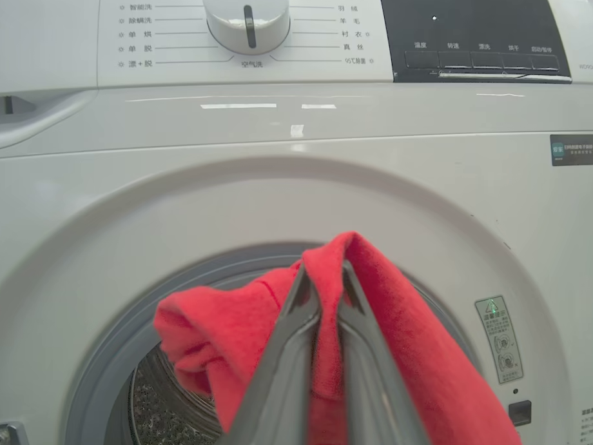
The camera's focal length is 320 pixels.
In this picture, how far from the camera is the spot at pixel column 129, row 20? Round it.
20 centimeters
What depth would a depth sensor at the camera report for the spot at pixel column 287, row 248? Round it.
21 centimeters
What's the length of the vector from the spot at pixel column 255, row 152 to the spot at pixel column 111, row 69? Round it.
9 centimeters
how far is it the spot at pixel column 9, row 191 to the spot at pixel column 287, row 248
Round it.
16 centimeters
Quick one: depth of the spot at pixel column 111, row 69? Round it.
19 centimeters
